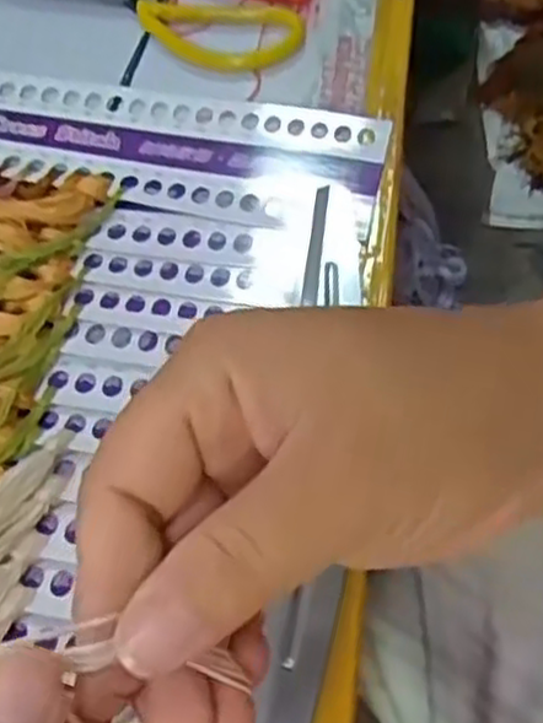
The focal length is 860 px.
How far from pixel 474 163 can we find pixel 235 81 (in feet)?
2.718

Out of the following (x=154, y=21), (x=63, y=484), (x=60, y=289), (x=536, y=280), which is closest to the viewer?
(x=63, y=484)

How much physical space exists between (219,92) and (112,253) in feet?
0.407

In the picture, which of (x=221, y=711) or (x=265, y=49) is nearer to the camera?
(x=221, y=711)

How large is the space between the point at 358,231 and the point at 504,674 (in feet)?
0.819

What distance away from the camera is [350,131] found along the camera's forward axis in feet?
1.596

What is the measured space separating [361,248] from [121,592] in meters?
0.303

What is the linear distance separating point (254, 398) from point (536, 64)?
1243mm

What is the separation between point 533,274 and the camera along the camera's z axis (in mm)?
1130

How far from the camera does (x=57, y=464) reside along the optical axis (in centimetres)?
39.4

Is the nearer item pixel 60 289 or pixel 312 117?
pixel 60 289

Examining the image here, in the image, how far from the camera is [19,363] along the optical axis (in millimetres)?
416

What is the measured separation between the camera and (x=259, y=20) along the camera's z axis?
21.21 inches

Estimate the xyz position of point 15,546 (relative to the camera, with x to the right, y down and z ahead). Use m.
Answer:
(-0.110, 0.080, 0.374)

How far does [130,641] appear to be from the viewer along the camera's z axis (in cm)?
16.6

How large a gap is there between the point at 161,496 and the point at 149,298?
266mm

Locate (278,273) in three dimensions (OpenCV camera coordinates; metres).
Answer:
(0.004, -0.046, 0.446)

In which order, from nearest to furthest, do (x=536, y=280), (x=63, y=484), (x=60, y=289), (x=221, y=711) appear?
(x=221, y=711)
(x=63, y=484)
(x=60, y=289)
(x=536, y=280)

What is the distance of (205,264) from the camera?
448mm

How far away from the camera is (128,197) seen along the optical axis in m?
0.469

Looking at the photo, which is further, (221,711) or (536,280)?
(536,280)

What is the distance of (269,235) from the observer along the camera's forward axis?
456 mm

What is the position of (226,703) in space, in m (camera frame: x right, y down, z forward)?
(-0.009, 0.072, 0.182)
